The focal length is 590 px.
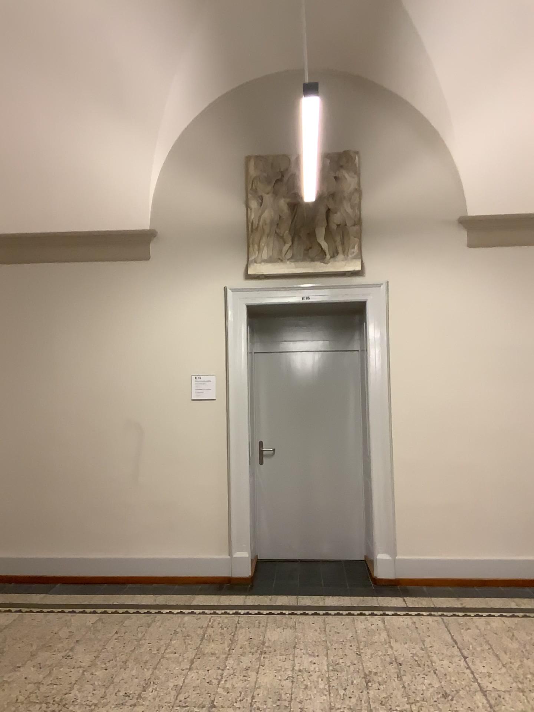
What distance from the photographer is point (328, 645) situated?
3.62m

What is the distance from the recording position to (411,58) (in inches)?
187

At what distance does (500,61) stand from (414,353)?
2343 millimetres

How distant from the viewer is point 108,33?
4.50 metres

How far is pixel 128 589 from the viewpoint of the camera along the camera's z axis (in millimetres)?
4730

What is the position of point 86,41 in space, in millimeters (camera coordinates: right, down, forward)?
(-1380, -2355, 4535)

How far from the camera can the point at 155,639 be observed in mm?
3752

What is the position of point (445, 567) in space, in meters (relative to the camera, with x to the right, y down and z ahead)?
(1.45, 1.77, 4.77)

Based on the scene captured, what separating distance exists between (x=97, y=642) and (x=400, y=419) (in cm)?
279

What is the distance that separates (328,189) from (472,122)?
1469 mm

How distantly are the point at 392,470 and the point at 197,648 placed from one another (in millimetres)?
2115

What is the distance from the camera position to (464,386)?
490 centimetres

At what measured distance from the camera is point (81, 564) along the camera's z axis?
4.96 meters

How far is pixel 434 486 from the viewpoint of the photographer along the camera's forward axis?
4.86 meters

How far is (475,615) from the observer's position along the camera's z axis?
4082 millimetres

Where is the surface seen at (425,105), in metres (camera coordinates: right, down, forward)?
(1.35, -2.05, 4.99)

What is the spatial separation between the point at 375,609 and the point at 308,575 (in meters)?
0.91

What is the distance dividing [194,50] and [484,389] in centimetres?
361
